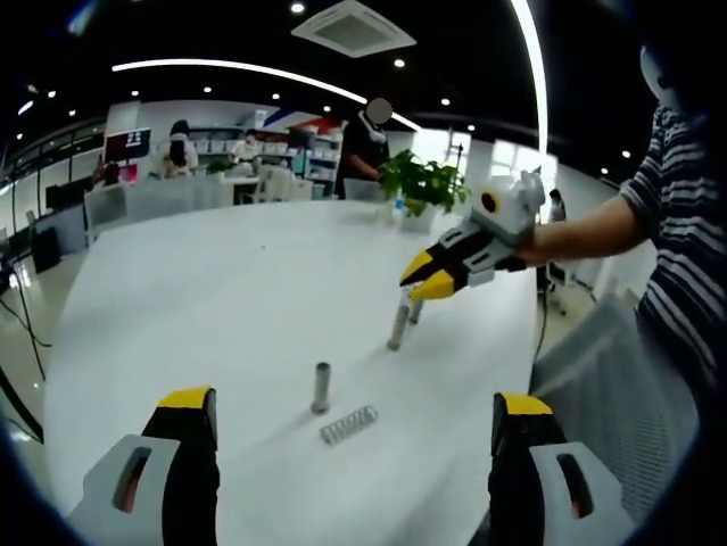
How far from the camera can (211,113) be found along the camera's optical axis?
10.185ft

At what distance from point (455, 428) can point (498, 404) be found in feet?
0.45

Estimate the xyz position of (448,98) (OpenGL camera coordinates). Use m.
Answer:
(1.610, 3.311, -3.475)

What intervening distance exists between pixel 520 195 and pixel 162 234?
857mm

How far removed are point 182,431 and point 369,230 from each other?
32.69 inches

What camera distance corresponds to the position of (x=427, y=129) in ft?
15.15

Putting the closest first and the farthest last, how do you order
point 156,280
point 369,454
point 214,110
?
point 369,454 → point 156,280 → point 214,110

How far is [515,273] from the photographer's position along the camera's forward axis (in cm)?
68.6

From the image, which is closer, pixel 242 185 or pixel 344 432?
pixel 344 432

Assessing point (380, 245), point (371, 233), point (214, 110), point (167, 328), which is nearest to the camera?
point (167, 328)

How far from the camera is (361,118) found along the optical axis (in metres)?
1.36

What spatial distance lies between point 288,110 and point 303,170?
5.974 feet

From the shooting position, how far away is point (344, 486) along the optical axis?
0.13 meters

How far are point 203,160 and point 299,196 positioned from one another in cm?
231.6

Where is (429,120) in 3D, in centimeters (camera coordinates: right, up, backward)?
(143.2, 333.4, -435.0)

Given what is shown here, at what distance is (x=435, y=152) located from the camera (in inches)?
183.10

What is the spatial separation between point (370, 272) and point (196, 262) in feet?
1.23

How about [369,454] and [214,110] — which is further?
[214,110]

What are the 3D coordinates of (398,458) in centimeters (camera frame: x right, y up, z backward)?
(3.0, -15.3, -15.4)

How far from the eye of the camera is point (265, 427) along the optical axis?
0.16 metres

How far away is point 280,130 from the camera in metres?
4.23

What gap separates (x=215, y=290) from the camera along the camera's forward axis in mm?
340

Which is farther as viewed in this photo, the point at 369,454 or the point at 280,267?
the point at 280,267
